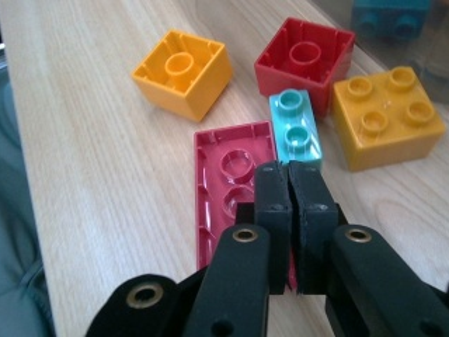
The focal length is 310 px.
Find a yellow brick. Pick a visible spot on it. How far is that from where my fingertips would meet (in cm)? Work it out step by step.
Where the fingertips would meet: pixel (282, 186), depth: about 11.2 cm
Yellow brick: pixel (386, 115), depth: about 10.8 cm
Forward = object depth - fingertip depth = 10.8 - 11.2 = -0.4 cm
Right of the fingertips: about 3.7 cm
Down from the fingertips: about -2.5 cm
Distance = sqrt(forward^2 + right^2 + down^2) = sqrt((-0.4)^2 + 3.7^2 + (-2.5)^2) = 4.5 cm
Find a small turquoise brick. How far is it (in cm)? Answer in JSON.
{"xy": [296, 129], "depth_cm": 10.4}
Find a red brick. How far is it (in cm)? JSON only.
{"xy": [306, 59], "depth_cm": 13.0}
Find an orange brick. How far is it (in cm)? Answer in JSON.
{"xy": [181, 72], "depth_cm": 13.0}
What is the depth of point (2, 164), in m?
0.238
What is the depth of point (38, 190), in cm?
14.0
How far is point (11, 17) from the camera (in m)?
0.211
